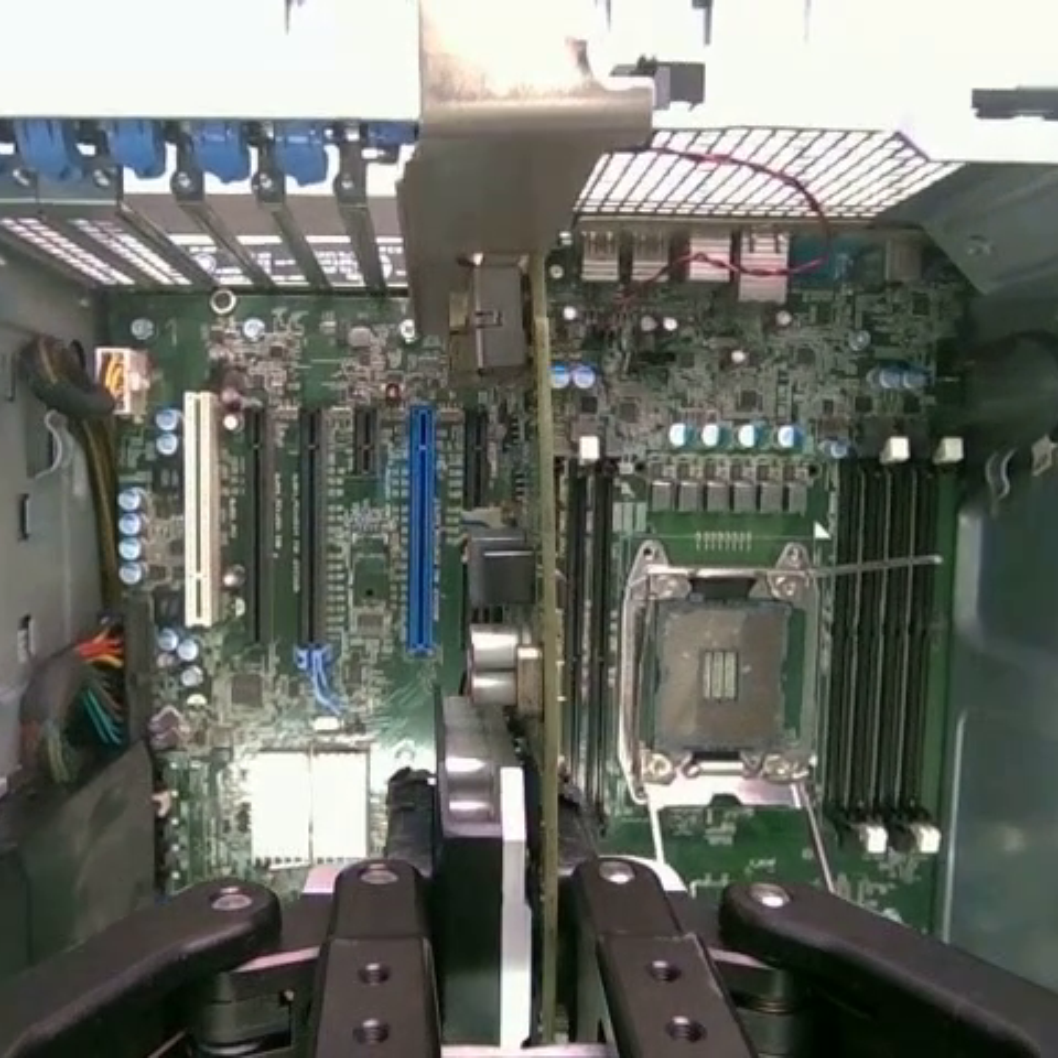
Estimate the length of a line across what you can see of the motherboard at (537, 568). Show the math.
True span: about 31.5 cm
Edges: (120, 550), (946, 586)
Span in pixels = sqrt((946 - 120)^2 + (586 - 550)^2) = 827 px
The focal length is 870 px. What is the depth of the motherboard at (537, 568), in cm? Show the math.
Depth = focal length * true span / span in pixels = 870 * 31.5 / 827 = 33.1 cm
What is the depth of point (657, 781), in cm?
33.0
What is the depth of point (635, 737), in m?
0.33
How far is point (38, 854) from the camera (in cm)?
22.7
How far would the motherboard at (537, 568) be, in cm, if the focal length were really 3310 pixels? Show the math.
Depth = focal length * true span / span in pixels = 3310 * 31.5 / 827 = 126.1 cm
